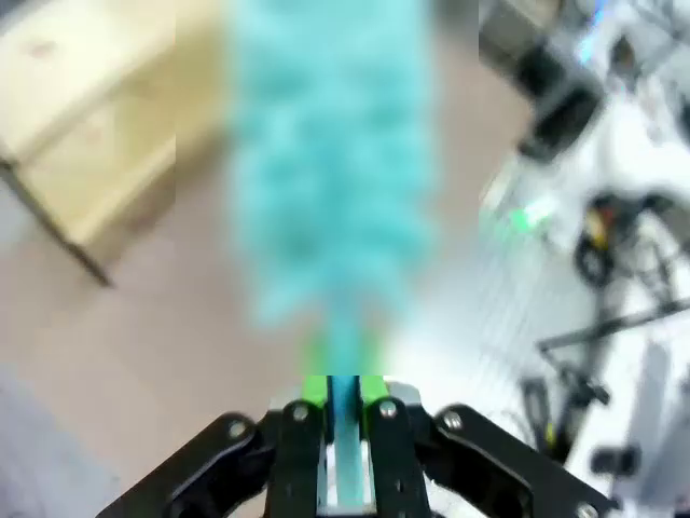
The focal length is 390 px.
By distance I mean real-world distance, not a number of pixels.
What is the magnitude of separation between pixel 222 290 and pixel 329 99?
0.50 meters

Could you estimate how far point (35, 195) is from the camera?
10.42 inches

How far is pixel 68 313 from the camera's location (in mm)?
483

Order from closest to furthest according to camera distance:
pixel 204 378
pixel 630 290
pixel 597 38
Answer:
pixel 204 378, pixel 630 290, pixel 597 38

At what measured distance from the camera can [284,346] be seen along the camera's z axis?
0.56 metres

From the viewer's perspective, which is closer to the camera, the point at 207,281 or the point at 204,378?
the point at 204,378

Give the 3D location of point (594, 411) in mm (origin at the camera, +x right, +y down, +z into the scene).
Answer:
(560, 329, 711)

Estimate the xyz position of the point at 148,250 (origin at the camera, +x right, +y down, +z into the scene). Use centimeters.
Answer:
(-30.2, -2.1, 54.8)

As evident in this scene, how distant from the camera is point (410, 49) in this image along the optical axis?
0.11 metres

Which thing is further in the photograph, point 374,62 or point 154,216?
point 154,216

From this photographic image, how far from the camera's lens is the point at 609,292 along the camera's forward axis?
928 millimetres

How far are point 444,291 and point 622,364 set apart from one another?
50.5 centimetres

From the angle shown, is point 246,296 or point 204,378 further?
point 246,296

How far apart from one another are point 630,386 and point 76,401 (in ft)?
3.74

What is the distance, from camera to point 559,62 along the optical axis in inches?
78.42

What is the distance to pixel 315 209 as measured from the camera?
0.10 metres

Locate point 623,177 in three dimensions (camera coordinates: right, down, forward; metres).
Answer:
(0.542, -0.170, 0.614)

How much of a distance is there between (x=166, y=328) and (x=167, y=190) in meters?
0.23

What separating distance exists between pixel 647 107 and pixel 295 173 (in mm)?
2146

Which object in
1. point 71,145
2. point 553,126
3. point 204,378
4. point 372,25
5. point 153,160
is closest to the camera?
point 372,25

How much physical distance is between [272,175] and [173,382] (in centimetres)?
49.1

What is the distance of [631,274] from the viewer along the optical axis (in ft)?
2.92

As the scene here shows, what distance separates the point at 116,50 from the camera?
0.27 m
